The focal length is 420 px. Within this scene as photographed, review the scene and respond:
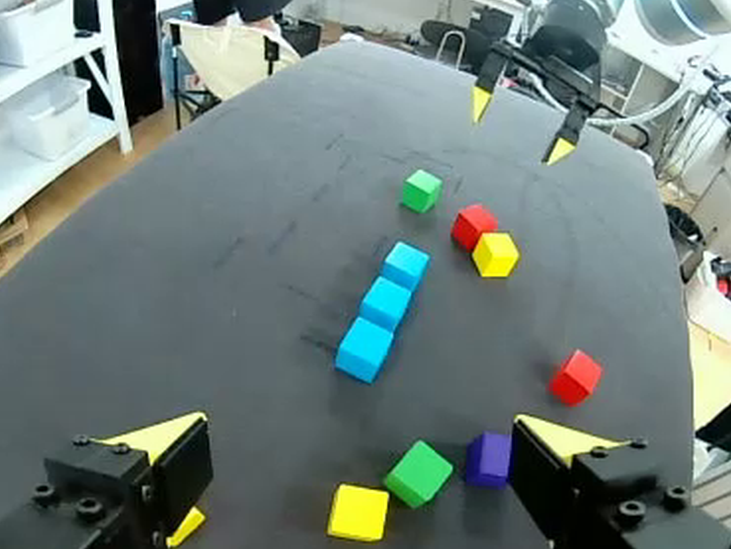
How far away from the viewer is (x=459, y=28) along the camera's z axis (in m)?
1.607

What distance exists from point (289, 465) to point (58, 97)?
172.2 centimetres

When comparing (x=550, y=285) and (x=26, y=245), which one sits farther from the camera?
(x=26, y=245)

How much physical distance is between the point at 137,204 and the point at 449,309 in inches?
12.88

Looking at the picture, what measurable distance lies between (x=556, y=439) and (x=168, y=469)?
0.301 ft

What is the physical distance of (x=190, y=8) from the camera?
1881mm

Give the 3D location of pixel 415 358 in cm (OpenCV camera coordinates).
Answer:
(4.0, 6.6, 32.3)

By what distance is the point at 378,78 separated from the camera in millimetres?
660

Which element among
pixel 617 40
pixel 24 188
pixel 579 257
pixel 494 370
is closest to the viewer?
pixel 494 370

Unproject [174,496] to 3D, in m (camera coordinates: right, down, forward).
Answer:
(-0.045, 0.053, 0.080)

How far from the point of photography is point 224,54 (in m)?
1.130

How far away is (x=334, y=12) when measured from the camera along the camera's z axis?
3032 millimetres

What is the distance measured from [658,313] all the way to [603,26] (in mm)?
334

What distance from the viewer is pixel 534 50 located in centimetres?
37.4

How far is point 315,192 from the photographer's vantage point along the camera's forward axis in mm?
434

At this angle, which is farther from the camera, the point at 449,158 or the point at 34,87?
the point at 34,87

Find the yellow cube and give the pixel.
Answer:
(186, 526)

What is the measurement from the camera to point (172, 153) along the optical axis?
1.450 ft
